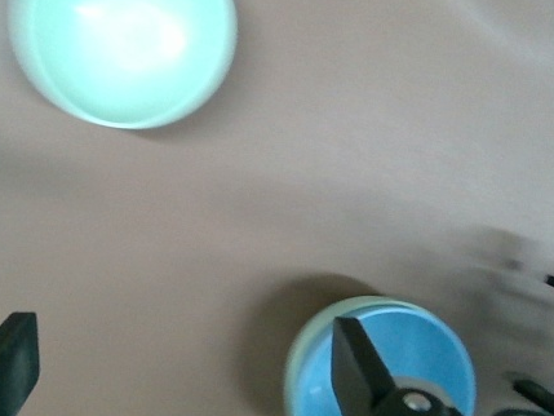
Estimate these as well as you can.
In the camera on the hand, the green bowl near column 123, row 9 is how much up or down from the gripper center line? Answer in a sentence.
The TCP, moving up or down in the tool frame to center on the green bowl near column 123, row 9, needs to go 150 mm up.
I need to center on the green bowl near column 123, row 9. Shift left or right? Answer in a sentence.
To bring the tool in line with the green bowl near column 123, row 9, nudge it left.
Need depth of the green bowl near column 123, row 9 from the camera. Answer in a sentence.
In this image, the depth of the green bowl near column 123, row 9 is roughly 367 mm.
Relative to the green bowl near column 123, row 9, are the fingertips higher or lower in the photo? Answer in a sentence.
In the photo, the fingertips appear lower than the green bowl near column 123, row 9.
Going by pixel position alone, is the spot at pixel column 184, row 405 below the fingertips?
Yes.
